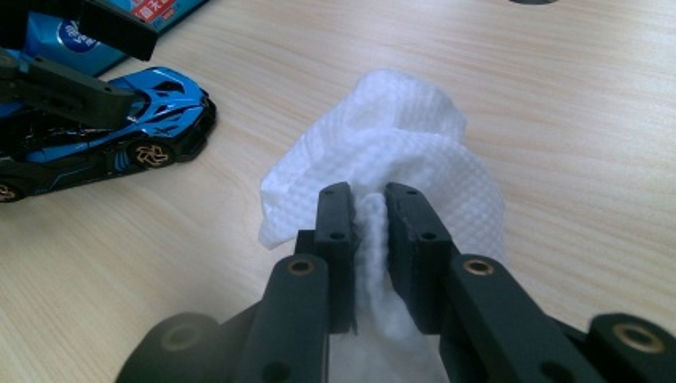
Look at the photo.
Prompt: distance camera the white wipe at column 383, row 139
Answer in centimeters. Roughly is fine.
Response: ~12 centimeters

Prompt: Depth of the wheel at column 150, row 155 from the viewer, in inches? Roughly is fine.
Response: ~8 inches

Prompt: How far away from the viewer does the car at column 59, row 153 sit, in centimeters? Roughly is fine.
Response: ~18 centimeters

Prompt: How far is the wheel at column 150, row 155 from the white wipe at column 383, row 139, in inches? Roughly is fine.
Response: ~6 inches

